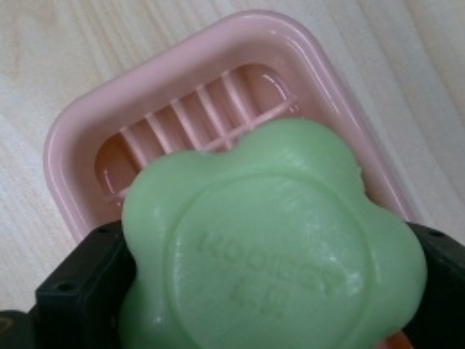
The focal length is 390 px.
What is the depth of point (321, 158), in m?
0.073
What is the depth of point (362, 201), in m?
0.074
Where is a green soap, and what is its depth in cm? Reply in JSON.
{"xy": [279, 283], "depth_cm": 7.0}
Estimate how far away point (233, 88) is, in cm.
11.7
